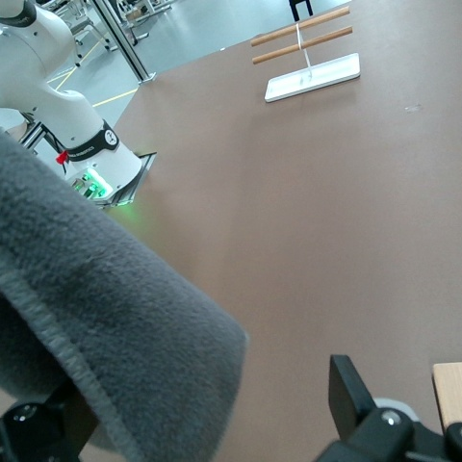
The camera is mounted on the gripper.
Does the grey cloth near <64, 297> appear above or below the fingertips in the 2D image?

above

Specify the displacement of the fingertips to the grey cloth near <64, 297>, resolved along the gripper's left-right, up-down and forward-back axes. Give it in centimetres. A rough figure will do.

left 5, up 5, back 5

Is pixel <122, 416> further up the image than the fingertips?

no

